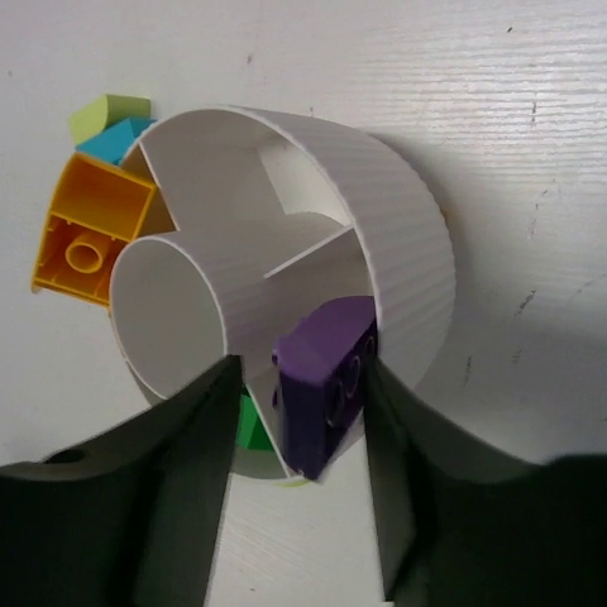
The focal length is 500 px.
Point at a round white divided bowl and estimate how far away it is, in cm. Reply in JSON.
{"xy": [299, 214], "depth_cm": 23.3}
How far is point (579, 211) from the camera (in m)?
0.20
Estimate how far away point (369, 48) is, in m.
0.23
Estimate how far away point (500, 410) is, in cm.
23.7
